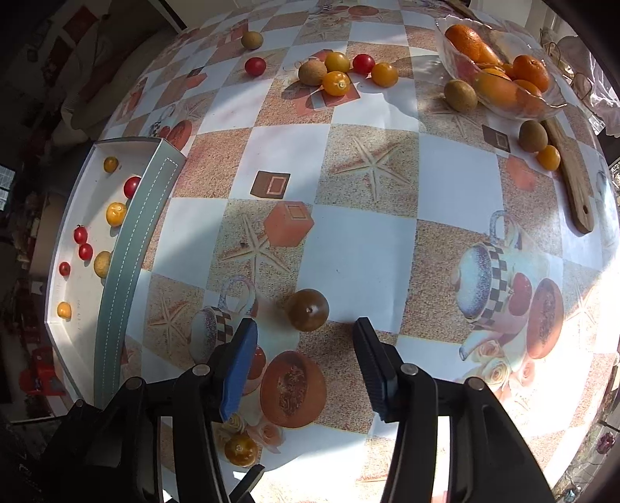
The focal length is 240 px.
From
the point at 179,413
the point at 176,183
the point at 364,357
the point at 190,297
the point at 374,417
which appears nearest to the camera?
the point at 179,413

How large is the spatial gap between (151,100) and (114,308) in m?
0.30

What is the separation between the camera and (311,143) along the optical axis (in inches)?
5.98

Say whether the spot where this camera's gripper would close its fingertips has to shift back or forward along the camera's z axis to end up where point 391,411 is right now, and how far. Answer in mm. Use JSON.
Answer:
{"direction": "back", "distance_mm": 65}

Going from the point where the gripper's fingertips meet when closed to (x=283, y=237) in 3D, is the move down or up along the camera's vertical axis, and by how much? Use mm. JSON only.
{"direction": "up", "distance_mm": 53}

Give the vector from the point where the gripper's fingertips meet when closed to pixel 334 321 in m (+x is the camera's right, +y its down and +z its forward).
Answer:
(0.016, -0.004, 0.001)

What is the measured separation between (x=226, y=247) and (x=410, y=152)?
139 millimetres

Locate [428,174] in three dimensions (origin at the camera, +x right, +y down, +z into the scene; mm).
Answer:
(79, -57, 128)

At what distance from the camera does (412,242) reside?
12.6 cm

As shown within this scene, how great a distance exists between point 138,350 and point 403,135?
27.6 cm

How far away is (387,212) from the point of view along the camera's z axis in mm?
133

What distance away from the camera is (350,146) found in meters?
0.14

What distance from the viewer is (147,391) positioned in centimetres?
6.6

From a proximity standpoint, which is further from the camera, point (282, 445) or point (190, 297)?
point (190, 297)

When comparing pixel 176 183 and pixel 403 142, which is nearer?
pixel 403 142

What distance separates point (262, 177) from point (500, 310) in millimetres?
179

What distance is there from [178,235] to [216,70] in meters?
0.22

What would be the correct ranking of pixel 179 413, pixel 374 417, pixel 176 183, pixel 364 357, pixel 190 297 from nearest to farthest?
pixel 179 413 < pixel 364 357 < pixel 374 417 < pixel 190 297 < pixel 176 183

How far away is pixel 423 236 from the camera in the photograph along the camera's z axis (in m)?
0.12

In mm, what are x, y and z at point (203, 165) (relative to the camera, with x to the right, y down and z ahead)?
(-84, -83, 175)

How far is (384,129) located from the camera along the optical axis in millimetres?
140

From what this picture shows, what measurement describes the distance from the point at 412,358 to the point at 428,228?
7.5 centimetres

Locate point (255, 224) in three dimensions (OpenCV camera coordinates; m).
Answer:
(-0.032, -0.026, 0.153)

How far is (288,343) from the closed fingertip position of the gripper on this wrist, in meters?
0.02

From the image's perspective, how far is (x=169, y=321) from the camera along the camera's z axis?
0.16 meters

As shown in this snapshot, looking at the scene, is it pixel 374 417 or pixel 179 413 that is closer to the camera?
pixel 179 413

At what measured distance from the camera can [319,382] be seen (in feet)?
0.42
